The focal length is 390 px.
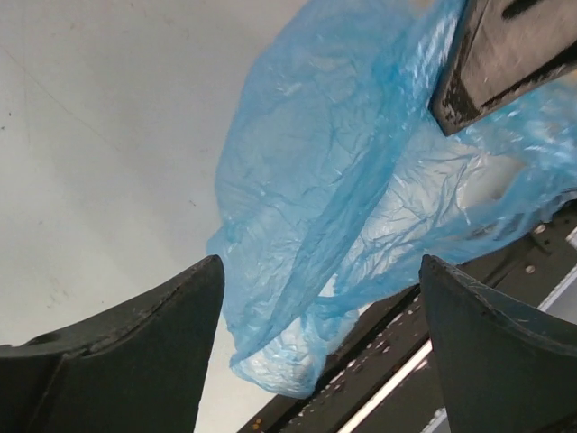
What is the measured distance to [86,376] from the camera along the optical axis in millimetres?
67

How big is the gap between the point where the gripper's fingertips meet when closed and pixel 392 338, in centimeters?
35.8

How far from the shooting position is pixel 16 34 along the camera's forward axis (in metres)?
0.51

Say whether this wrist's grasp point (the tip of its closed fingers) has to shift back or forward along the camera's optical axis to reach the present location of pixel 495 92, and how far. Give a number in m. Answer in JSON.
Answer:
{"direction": "back", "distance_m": 0.036}

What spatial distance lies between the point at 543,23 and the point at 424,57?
3.3cm

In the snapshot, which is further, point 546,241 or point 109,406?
point 546,241

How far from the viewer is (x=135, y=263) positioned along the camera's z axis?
0.47 metres

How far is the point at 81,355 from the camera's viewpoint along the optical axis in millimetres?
66

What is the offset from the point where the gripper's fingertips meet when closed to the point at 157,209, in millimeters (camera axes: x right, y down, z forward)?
(-168, -26, 331)

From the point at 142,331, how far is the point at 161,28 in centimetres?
51.2

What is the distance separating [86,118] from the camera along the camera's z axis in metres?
0.49

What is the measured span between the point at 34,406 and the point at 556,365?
0.08 metres

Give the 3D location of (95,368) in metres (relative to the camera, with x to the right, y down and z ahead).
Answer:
(-0.033, 0.026, 0.070)

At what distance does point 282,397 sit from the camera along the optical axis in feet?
1.50

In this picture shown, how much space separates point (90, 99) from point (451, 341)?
1.682 ft

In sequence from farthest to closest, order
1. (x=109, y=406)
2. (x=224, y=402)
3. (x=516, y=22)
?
(x=224, y=402) > (x=516, y=22) > (x=109, y=406)

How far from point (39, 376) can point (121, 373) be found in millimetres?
23

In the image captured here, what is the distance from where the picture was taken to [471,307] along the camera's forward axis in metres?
0.09

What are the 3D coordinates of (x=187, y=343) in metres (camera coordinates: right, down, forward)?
(-0.028, 0.036, 0.113)

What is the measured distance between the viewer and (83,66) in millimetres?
500

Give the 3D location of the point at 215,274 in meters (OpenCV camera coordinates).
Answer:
(-0.026, 0.021, 0.142)

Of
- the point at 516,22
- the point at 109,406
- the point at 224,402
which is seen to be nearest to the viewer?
the point at 109,406

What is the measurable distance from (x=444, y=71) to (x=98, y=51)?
1.653 feet

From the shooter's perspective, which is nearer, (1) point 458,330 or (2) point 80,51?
(1) point 458,330

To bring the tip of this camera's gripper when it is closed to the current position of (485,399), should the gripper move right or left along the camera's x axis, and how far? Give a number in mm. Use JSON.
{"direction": "right", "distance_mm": 33}

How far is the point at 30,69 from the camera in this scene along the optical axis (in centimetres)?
50.0

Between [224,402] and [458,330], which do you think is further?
[224,402]
